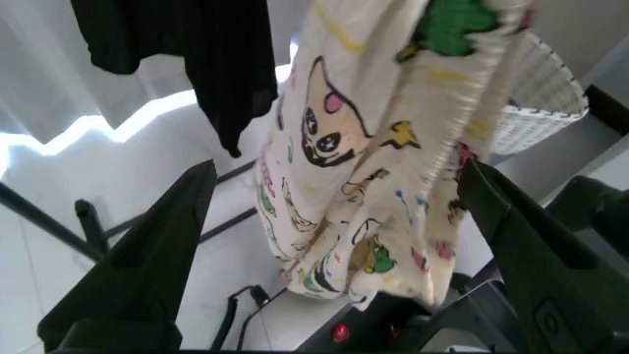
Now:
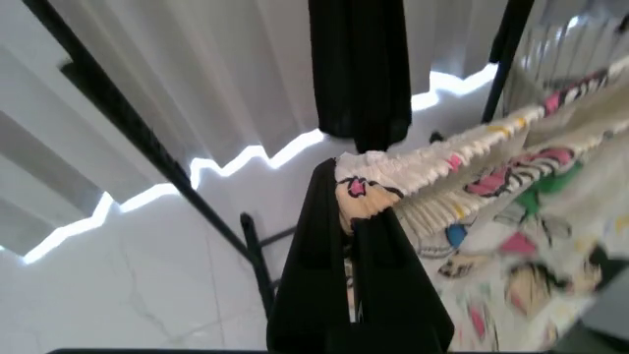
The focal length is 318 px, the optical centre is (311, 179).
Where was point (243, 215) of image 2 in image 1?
[79, 203]
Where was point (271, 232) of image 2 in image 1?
[120, 221]
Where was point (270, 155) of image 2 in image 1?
[114, 126]
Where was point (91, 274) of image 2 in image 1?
out of view
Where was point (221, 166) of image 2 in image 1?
[43, 142]
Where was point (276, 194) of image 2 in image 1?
[125, 174]
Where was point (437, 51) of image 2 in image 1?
[299, 21]
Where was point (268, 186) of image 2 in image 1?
[114, 165]
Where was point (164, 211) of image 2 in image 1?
out of view
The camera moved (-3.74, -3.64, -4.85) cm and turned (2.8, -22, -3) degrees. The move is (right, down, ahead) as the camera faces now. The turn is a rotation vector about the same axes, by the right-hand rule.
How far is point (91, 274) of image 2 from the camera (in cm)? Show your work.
In image 1: out of view, so can't triangulate
Depth ≈ 100.6 cm
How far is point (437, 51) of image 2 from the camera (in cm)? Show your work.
In image 1: (299, 21)
Lens distortion: small
Without the rotation = (299, 21) rotated by (-2.8, 22, 3) degrees = (433, 33)
Disparity in y = 33 − 51 = -18 px
Pixels from centre = 33 − 179 = -146 px
Depth = (focal length × move down − pixels from centre × move ahead) / disparity = (318 × (-3.64) − (-146) × (-4.85)) / (-18) = (-1157.52 − 708.1) / (-18) = -1865.62 / (-18) = 103.6 cm
